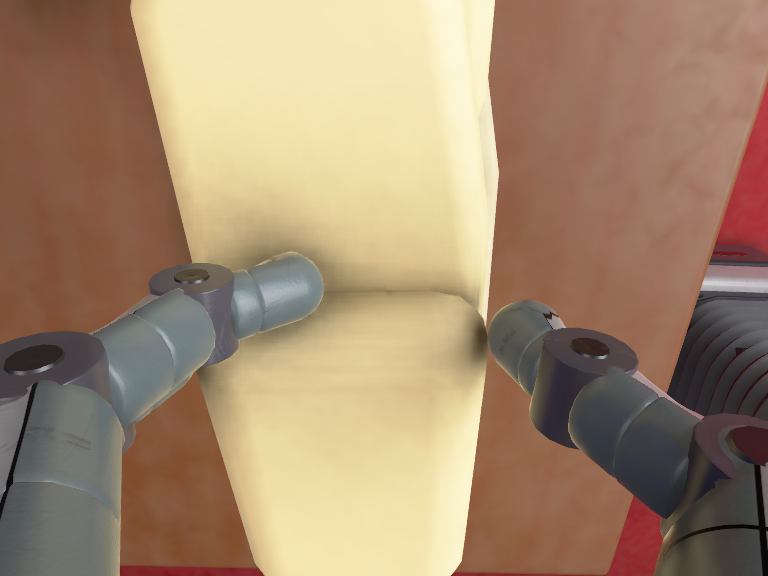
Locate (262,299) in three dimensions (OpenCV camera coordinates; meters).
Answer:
(-0.025, 0.002, 0.106)

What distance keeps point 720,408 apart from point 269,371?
1.018 meters

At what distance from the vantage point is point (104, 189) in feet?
1.249

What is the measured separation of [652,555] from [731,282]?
115.1 cm

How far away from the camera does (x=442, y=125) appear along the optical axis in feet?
0.359

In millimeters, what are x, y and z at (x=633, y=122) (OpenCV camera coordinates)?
(178, -118, 364)

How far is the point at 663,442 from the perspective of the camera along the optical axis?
8.2 cm

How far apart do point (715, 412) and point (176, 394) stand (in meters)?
0.911

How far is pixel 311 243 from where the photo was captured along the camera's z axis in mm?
125

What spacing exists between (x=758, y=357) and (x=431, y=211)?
0.978 meters

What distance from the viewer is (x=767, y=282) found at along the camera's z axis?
3.354ft

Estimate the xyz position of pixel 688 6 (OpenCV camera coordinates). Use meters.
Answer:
(0.199, -0.184, 0.334)

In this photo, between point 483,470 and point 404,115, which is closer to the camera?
point 404,115

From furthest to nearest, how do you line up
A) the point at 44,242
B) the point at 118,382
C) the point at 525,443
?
the point at 525,443, the point at 44,242, the point at 118,382

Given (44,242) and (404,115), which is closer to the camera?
(404,115)

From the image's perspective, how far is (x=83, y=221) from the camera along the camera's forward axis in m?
0.391

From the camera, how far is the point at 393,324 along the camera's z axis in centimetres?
12.4

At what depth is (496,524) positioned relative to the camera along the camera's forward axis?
52.7 centimetres

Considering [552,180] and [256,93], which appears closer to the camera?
[256,93]

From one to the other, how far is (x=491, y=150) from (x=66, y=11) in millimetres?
330

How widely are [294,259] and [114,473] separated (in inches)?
2.39

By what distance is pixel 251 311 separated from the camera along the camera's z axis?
0.104 m

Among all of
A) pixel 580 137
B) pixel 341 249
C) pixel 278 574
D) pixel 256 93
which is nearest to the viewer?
pixel 256 93
